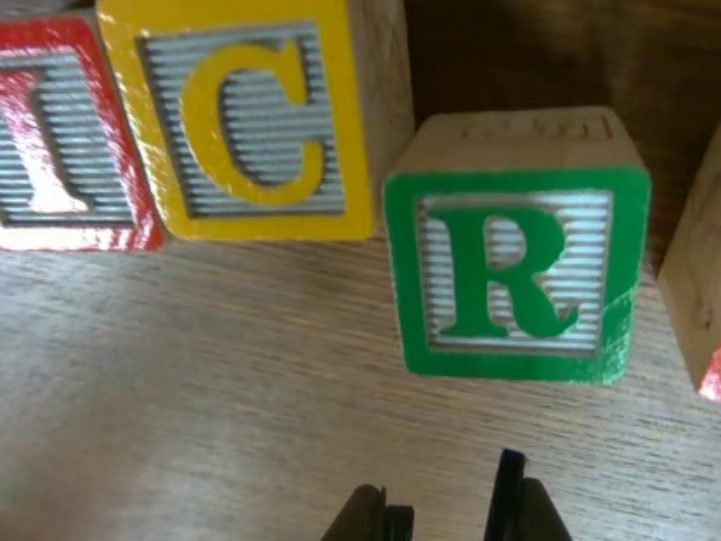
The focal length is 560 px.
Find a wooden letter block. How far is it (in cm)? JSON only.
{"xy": [267, 92], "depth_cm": 6.3}
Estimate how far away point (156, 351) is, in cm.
13.2
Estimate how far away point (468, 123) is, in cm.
8.1
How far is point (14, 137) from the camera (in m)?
0.074
